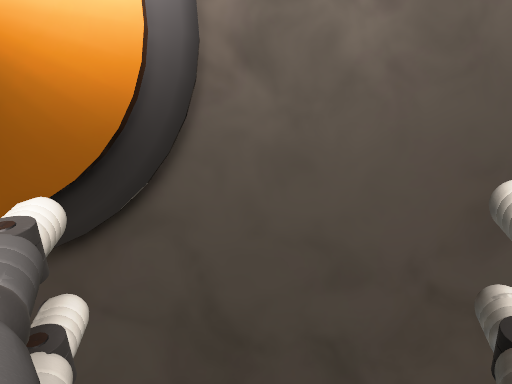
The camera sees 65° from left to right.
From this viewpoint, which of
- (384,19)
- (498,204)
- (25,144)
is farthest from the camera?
(384,19)

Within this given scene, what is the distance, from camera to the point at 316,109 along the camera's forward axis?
280mm

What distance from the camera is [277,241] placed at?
29.1 cm

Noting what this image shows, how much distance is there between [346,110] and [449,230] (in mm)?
121

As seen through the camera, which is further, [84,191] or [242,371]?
[242,371]

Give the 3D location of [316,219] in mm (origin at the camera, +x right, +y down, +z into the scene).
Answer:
(44, 20, 292)

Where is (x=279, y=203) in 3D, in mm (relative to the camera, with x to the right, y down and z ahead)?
(17, 8, 287)

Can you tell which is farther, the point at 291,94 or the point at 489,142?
the point at 489,142

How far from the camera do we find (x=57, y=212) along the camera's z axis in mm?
126

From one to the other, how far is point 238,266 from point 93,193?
0.360ft

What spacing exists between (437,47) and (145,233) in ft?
0.789

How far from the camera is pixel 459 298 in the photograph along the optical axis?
315mm

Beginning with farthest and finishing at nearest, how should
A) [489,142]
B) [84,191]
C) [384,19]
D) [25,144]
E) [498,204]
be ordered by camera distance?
[489,142] → [384,19] → [84,191] → [25,144] → [498,204]

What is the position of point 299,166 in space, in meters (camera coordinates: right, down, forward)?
(0.031, -0.018, 0.284)

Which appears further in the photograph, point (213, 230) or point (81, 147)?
point (213, 230)

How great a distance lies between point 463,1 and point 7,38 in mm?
285

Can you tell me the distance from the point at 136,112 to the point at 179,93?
0.029 meters

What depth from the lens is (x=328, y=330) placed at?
0.306m

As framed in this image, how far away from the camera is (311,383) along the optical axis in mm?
312

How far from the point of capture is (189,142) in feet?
0.897

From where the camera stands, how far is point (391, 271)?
30.5 cm

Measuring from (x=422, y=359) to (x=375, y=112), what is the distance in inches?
7.75

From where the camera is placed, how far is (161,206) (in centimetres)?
27.8
